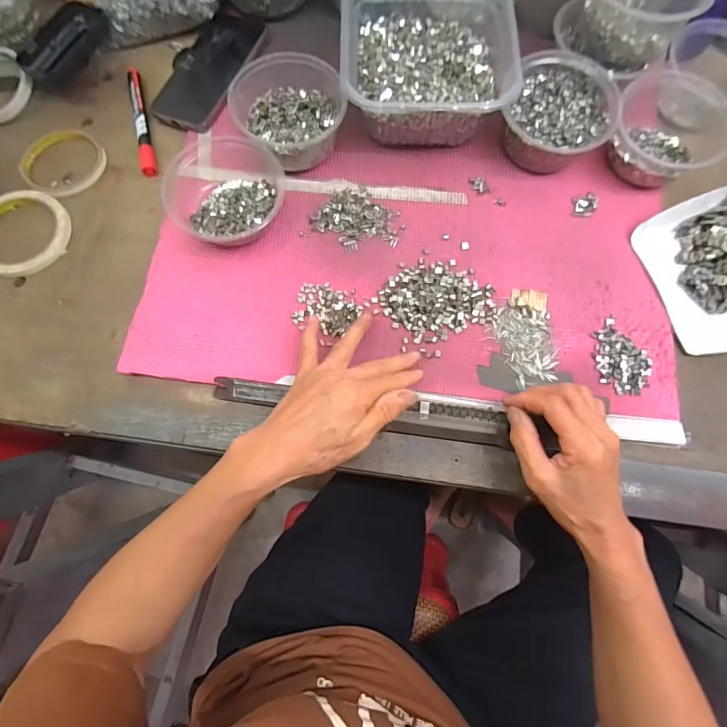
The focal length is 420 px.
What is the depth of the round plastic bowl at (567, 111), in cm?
44.6
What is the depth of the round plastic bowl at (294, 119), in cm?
44.3
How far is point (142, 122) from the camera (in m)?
0.475
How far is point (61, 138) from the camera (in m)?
0.465
